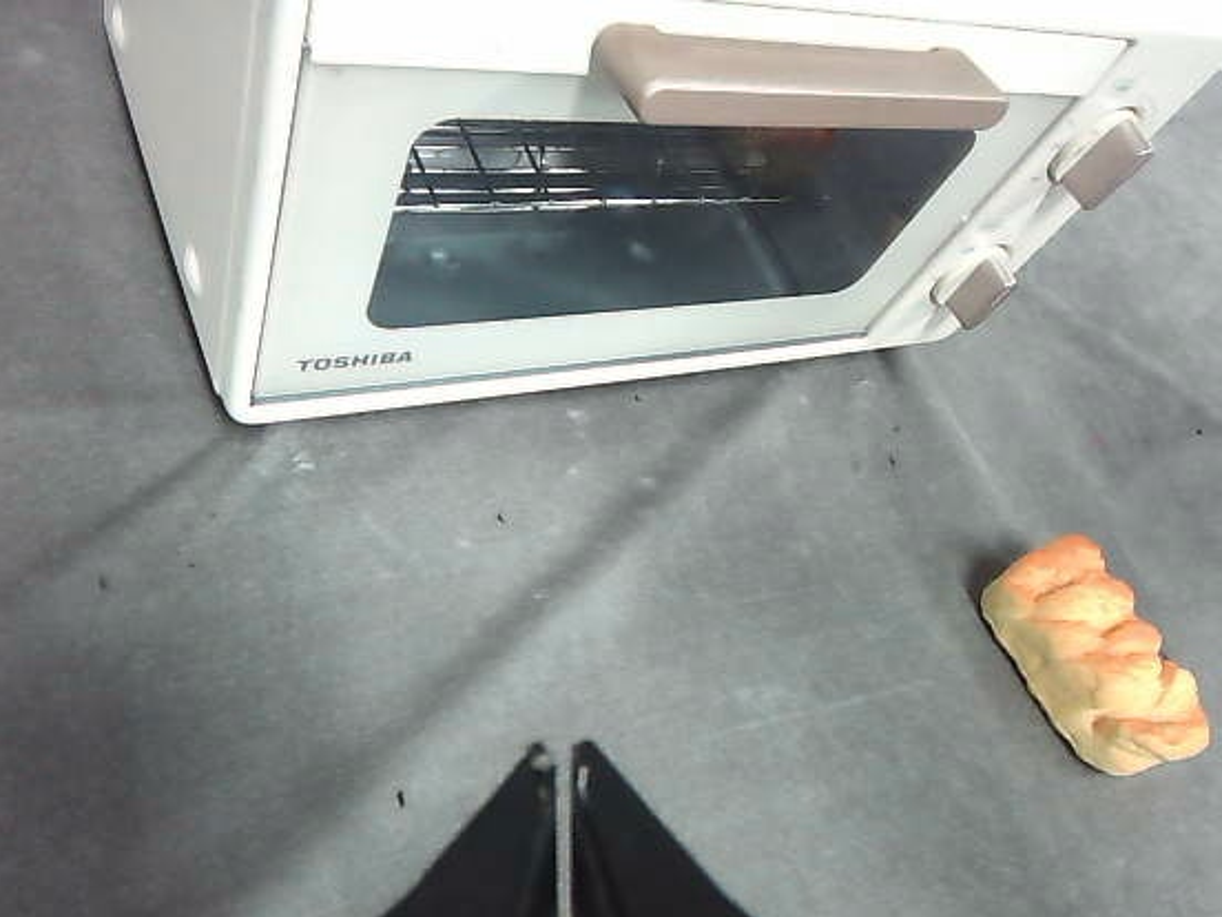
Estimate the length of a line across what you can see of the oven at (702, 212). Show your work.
Physical size ≈ 37.9 cm
Opposite edges: (160, 212), (1076, 212)
Size in the image = 1076 − 160 = 916 px
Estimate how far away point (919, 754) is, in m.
0.417
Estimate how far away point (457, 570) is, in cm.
38.3
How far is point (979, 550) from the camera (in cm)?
49.1
